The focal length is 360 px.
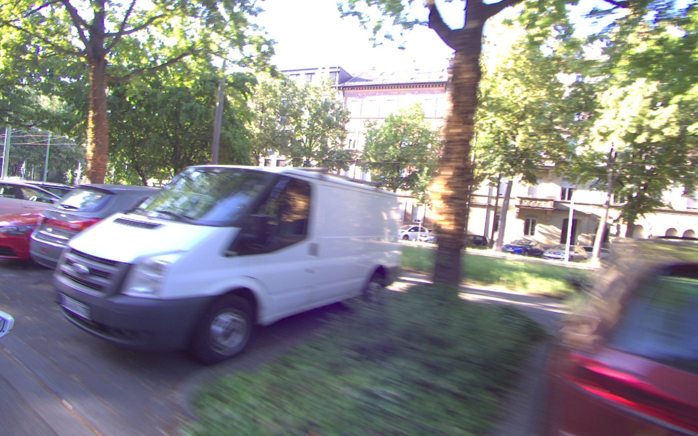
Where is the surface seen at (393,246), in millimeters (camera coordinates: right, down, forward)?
(761, 324, 6326)

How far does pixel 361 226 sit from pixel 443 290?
1509 mm

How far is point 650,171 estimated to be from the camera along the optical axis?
25.1 m

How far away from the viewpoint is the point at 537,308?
274 inches

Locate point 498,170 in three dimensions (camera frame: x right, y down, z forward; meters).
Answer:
(10.95, -4.03, 26.48)

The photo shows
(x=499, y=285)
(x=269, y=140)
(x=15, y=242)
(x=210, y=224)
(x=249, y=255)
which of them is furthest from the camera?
(x=269, y=140)

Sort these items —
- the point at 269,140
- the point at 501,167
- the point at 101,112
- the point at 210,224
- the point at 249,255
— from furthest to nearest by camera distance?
1. the point at 269,140
2. the point at 501,167
3. the point at 101,112
4. the point at 249,255
5. the point at 210,224

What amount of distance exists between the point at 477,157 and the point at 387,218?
1.92 metres

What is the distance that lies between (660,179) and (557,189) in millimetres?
10272

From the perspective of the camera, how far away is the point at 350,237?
5.02 metres

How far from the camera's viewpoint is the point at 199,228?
10.7ft

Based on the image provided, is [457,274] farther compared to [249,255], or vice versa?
[457,274]

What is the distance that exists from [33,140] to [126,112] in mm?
49020

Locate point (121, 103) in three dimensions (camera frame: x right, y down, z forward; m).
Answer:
(-9.96, -5.22, 15.59)

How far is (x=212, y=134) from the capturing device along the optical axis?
54.3 ft

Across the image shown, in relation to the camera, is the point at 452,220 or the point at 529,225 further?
the point at 529,225

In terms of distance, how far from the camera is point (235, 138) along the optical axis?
1775cm

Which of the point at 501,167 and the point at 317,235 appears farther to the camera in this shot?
the point at 501,167

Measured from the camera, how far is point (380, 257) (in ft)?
19.2

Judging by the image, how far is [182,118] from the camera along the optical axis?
15.1 meters

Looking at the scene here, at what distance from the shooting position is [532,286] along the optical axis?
28.3 ft

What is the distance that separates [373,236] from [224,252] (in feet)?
9.19

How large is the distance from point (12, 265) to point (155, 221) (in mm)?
5280
